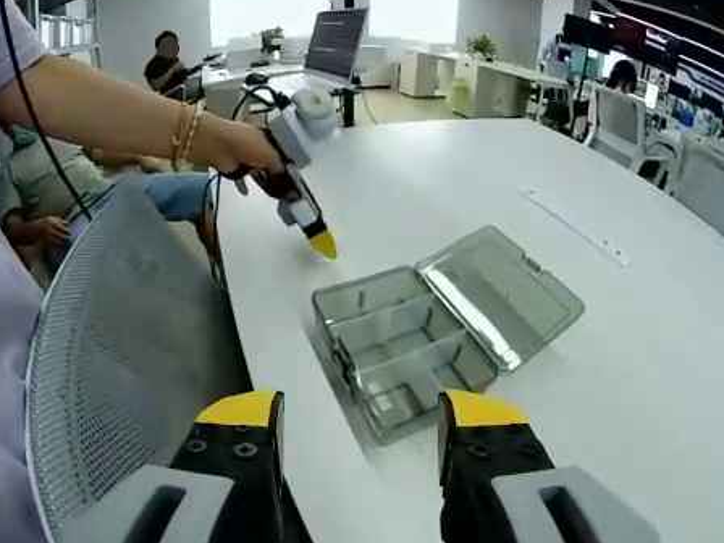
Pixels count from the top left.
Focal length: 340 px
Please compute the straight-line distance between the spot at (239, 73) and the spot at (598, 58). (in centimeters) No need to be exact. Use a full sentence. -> The spot at (239, 73) and the spot at (598, 58) sit about 384 centimeters from each other.
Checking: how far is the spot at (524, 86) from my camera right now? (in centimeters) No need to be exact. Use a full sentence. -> Measured from the camera, the spot at (524, 86) is 368 centimeters away.
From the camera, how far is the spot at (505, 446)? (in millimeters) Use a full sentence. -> The camera sees the spot at (505, 446) at a depth of 75 millimeters.
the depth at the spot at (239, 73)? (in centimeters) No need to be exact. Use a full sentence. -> The spot at (239, 73) appears at a camera distance of 199 centimeters.
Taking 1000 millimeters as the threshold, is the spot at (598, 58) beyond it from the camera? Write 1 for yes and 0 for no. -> 1
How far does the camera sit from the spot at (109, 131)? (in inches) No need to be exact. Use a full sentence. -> Relative to the camera, the spot at (109, 131) sits at a depth of 9 inches.
